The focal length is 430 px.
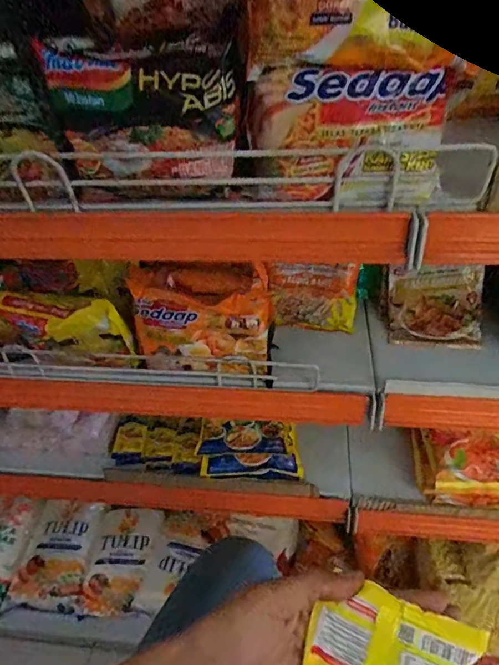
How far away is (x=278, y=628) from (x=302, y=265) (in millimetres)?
340

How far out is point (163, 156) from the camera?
0.30 metres

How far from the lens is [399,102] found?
26.9 cm

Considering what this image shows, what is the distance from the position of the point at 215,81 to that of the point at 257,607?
331 millimetres

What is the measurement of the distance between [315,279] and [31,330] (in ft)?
0.99

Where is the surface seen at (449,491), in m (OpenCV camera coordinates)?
(0.262, 0.208, 0.567)

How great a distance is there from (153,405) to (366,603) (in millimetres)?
299

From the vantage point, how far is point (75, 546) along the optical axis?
36.89 inches

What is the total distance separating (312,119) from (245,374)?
253mm

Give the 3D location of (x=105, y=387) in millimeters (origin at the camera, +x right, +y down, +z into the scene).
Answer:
(-164, 63, 493)

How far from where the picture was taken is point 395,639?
26.3cm

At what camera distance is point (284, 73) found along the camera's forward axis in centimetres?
27.0

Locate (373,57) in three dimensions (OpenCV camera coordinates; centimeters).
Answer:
(7.4, -16.4, 25.8)

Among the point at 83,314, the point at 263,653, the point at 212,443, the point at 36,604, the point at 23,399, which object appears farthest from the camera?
the point at 36,604

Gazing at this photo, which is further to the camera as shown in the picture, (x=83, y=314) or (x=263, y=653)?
(x=83, y=314)

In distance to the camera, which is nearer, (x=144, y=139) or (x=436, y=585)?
(x=144, y=139)

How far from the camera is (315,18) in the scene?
0.24 meters

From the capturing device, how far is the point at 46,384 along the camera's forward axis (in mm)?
505

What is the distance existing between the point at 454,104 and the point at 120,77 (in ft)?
1.08

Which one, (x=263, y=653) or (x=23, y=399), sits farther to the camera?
(x=23, y=399)

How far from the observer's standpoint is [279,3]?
0.25 meters

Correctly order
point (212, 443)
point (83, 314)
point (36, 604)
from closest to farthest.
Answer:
point (83, 314), point (212, 443), point (36, 604)

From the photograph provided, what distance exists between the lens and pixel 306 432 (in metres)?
0.70
